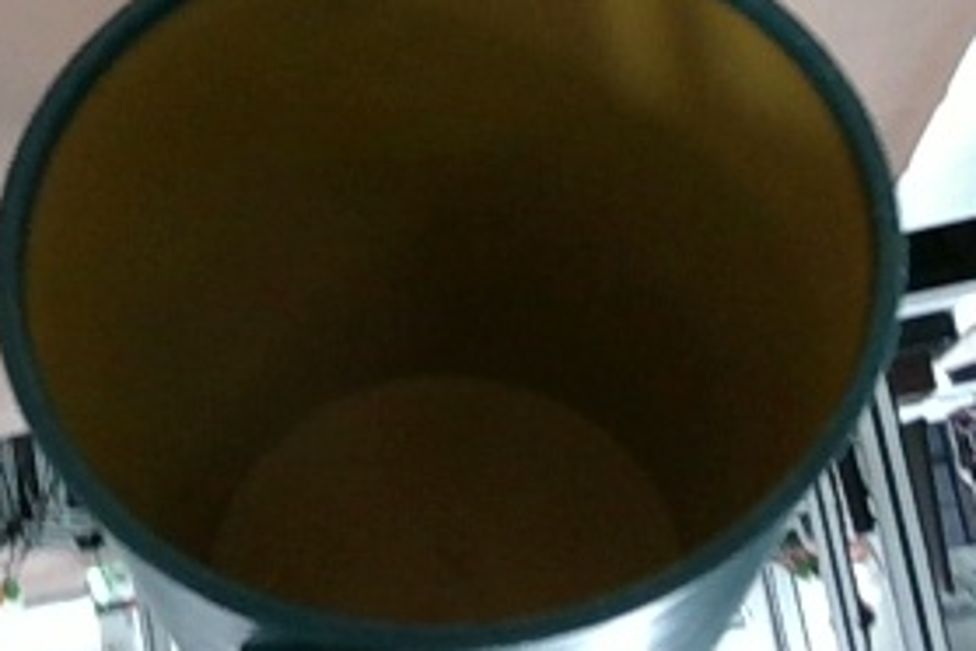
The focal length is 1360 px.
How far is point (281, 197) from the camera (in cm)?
16.8
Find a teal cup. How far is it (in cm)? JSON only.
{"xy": [446, 260], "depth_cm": 18.5}
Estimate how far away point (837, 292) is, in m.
0.134
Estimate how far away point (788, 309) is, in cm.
14.7
